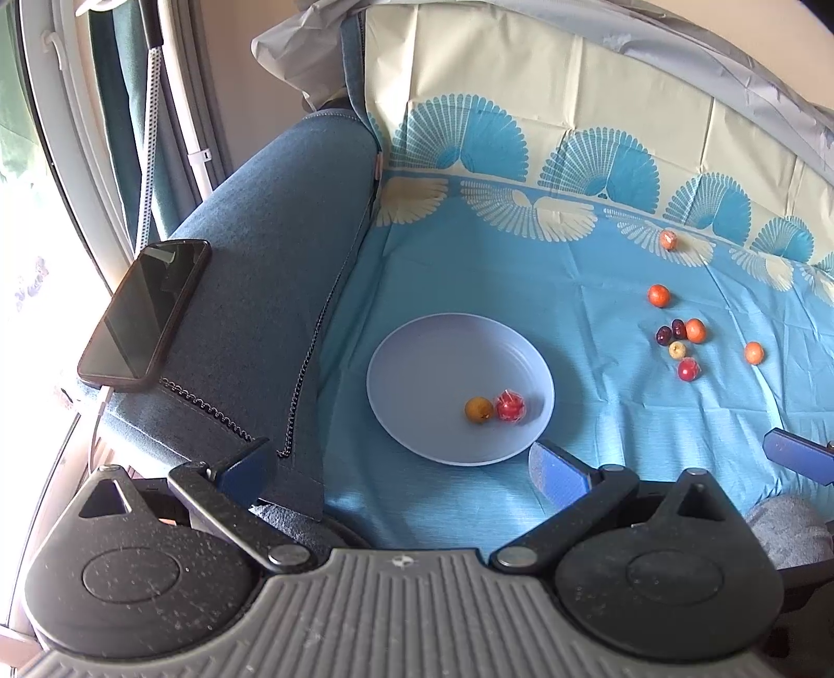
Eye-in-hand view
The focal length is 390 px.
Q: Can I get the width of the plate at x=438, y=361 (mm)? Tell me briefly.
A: I'd estimate 194 mm.
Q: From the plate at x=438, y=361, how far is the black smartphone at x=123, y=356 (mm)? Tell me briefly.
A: About 313 mm, straight-line.
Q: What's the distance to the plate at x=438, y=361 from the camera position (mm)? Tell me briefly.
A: I'd estimate 428 mm.
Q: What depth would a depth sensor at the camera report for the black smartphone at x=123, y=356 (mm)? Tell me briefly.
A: Its depth is about 224 mm.
